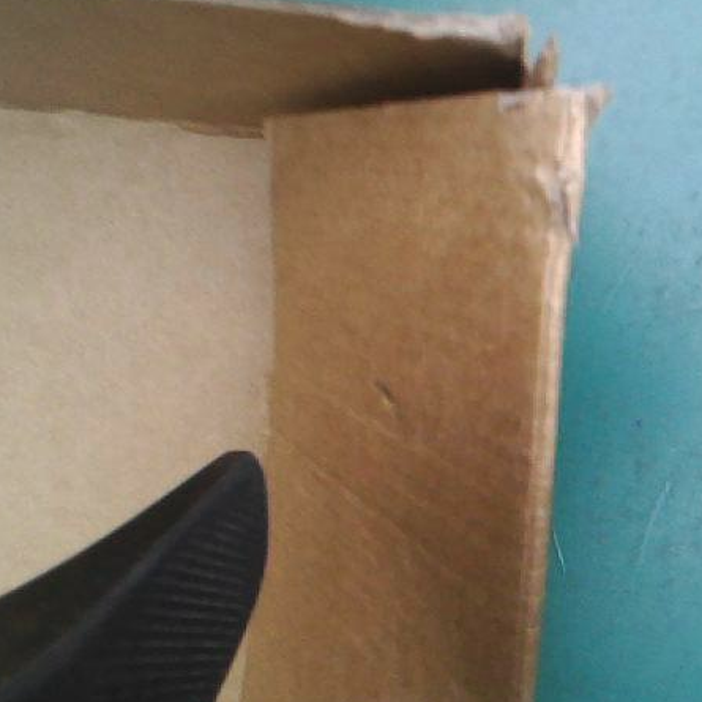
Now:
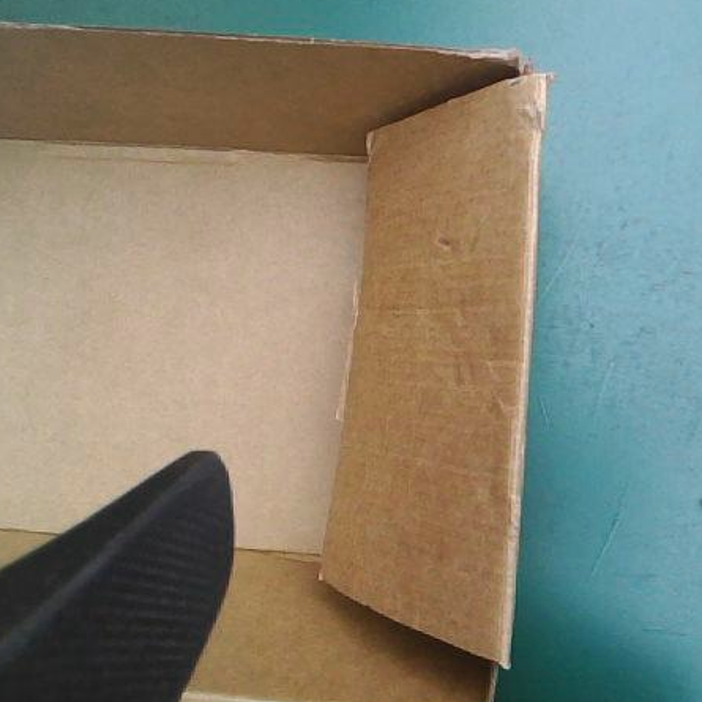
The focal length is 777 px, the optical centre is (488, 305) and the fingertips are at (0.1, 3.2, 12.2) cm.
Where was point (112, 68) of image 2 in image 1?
out of view
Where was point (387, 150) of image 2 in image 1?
[293, 164]
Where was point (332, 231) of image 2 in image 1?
[227, 253]
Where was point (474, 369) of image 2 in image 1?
[430, 677]
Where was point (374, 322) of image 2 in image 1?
[287, 466]
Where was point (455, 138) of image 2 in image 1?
[397, 190]
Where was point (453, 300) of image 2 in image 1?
[398, 515]
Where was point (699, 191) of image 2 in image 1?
out of view
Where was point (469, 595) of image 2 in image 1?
out of view
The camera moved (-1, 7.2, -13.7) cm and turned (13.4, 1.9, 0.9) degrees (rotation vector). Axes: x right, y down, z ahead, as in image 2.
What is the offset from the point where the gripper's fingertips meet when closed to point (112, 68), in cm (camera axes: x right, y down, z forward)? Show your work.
Match in image 1: out of view, so can't triangulate
Depth ≈ 28.5 cm
Right of the camera ≈ -13.6 cm
Down from the camera ≈ -8.6 cm
Offset = (right, down, depth) - fingertips = (-13.6, -8.6, 28.5) - (0.1, 3.2, 12.2) = (-13.7, -11.8, 16.3) cm
Is that point where the fingertips would close? no
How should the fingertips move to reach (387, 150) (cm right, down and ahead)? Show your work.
Match in image 1: (293, 164)
Lens distortion: small
Without the rotation = (293, 164) rotated by (-13.4, -1.9, -0.9) degrees = (268, 350)
Parallax in y = 350 - 150 = 200 px
Pixels from centre = 350 - 305 = 45 px
Depth = (focal length × move down - pixels from centre × move ahead) / parallax = (777 × 7.2 - 45 × (-13.7)) / 200 = (5594.4 - (-616.5)) / 200 = 6210.9 / 200 = 31.1 cm
Right of the camera = (x - centre x) × depth / focal length = (387 - 488) × 31.1 / 777 = -4.0 cm
Down from the camera = (y - centre y) × depth / focal length = (150 - 305) × 31.1 / 777 = -6.2 cm
Offset = (right, down, depth) - fingertips = (-4.0, -6.2, 31.1) - (0.1, 3.2, 12.2) = (-4.1, -9.4, 18.9) cm
Is that point where the fingertips would close? no
